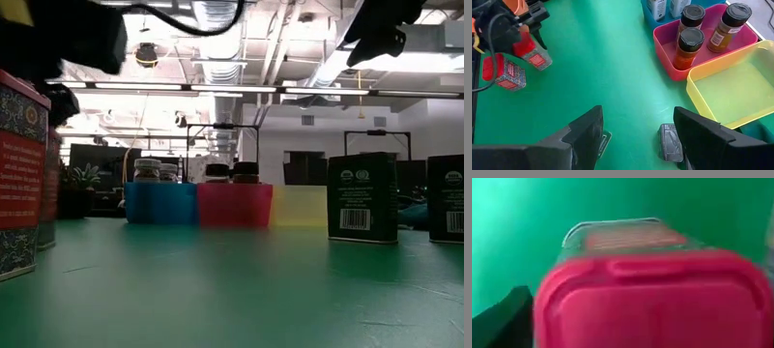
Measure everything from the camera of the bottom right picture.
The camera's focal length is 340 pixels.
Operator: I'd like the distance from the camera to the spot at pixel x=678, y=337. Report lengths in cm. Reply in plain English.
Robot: Seen from the camera, the spot at pixel x=678, y=337 lies at a depth of 6.9cm.
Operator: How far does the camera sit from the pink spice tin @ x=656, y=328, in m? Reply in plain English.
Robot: Measured from the camera, the pink spice tin @ x=656, y=328 is 0.068m away.
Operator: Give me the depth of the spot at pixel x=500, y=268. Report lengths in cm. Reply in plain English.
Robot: In this image, the depth of the spot at pixel x=500, y=268 is roughly 14.8cm.
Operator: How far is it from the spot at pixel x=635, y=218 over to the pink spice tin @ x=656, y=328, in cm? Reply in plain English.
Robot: A string stretched from the spot at pixel x=635, y=218 to the pink spice tin @ x=656, y=328 would measure 8.7cm.
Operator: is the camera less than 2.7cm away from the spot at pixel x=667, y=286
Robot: no
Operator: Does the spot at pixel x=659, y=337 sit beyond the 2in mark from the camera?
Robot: yes
